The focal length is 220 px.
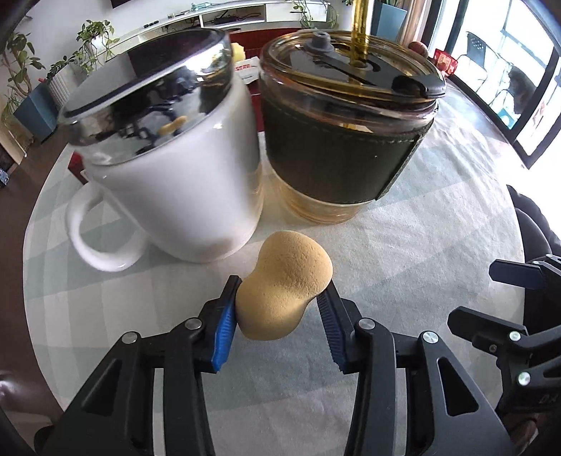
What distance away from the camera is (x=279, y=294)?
9.3 centimetres

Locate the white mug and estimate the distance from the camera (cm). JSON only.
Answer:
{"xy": [166, 197], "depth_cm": 7.2}

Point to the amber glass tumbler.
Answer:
[344, 139]

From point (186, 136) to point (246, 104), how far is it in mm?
32

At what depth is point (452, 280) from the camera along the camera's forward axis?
13.3 cm

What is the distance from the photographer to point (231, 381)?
108 millimetres

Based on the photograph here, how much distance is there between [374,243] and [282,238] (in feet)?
0.26

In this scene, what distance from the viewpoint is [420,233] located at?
0.495ft

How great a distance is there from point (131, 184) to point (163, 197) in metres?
0.01

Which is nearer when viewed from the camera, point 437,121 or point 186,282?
point 186,282

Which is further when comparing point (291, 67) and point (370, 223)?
point (370, 223)

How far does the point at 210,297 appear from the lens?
13.1cm

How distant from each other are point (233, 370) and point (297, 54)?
173 millimetres

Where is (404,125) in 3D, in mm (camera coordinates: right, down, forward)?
(45, -36, 64)

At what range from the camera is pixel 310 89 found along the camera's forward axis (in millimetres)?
62

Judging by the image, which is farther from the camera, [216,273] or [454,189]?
[454,189]

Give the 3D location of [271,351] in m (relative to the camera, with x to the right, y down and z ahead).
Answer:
(-0.005, 0.074, 0.118)

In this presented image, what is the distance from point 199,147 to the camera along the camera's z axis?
6.5cm

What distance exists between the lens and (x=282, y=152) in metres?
0.10
